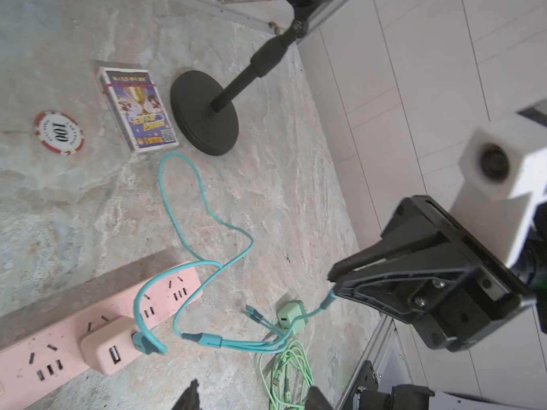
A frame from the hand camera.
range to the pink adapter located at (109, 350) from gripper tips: 146 millimeters
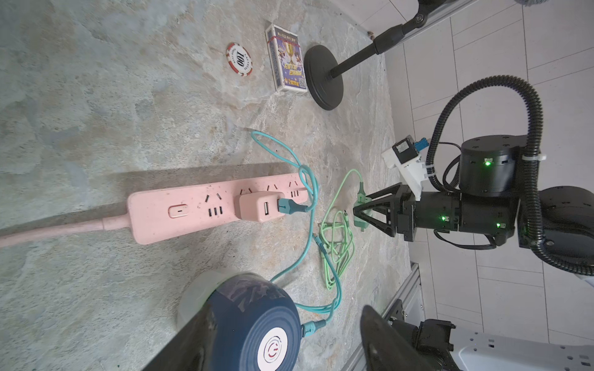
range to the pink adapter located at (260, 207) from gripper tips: 121 millimeters
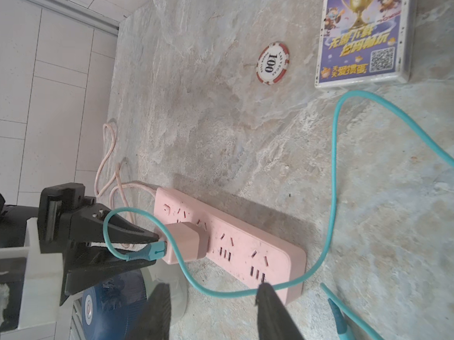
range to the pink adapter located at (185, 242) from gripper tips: 177 millimeters
